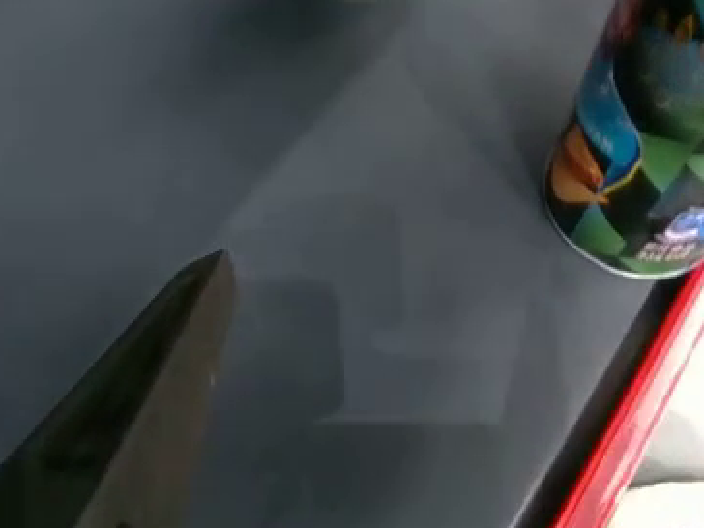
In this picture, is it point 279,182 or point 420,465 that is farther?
point 279,182

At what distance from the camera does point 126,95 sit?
0.836 feet

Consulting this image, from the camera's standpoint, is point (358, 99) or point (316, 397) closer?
point (316, 397)

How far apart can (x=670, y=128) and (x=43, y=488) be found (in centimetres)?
14.6

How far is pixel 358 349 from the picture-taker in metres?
0.204

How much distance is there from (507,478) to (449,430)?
23mm

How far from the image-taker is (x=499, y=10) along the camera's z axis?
26.1 cm

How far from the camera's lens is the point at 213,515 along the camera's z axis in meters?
0.187

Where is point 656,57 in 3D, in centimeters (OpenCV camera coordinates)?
(6.9, -4.7, 13.8)

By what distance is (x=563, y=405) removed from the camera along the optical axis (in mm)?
190

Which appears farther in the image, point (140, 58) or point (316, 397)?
point (140, 58)

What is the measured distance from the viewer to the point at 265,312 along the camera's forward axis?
213 millimetres

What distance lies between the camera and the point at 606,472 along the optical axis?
186 millimetres

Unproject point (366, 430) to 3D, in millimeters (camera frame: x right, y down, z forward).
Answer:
(5, 52, 193)

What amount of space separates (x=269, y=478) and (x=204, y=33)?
0.574 feet

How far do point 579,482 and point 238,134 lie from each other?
6.69 inches

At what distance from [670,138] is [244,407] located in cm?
14.4

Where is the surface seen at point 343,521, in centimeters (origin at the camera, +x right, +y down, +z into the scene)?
(-0.2, 7.5, 18.2)

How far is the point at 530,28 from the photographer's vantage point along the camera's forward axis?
0.256 m

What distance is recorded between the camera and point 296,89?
0.822 ft

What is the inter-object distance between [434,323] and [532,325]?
3.3cm
